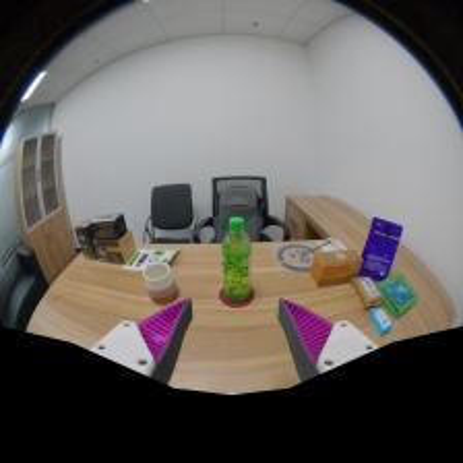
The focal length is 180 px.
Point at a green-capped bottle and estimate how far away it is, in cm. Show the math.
Location: (236, 249)
Endpoints: (224, 259), (249, 259)
Size in pixels = 249 − 224 = 25 px
Actual size ≈ 5.2 cm
Distance = focal length × actual size / size in pixels = 180 × 5.2 / 25 = 37.4 cm
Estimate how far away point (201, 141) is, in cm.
147.4
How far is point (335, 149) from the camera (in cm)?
123.3
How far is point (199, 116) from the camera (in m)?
1.373
